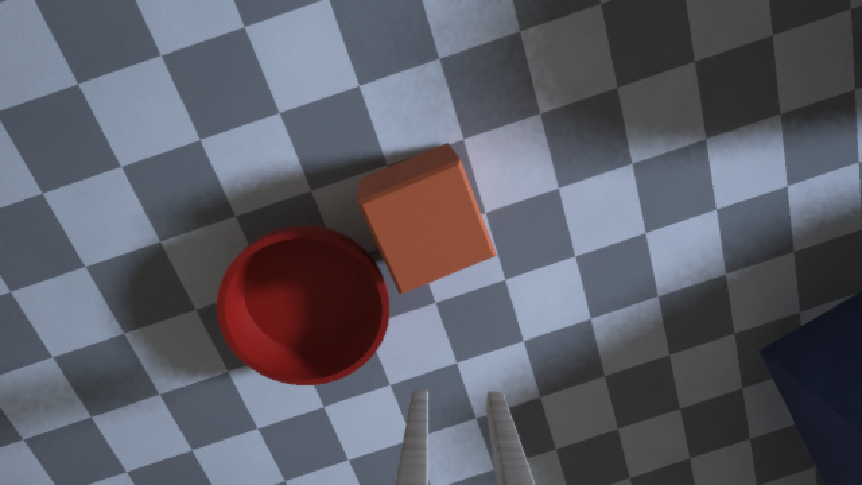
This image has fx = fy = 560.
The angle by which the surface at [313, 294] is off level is 0°.
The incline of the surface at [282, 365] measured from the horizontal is 83°.
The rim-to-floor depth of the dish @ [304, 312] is 1.3 centimetres.
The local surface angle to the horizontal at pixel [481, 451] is 0°.
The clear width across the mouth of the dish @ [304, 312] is 4.6 centimetres.
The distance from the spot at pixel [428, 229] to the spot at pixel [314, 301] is 5.3 centimetres.
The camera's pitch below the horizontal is 70°.
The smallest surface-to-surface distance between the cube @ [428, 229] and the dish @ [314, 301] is 0.4 centimetres.
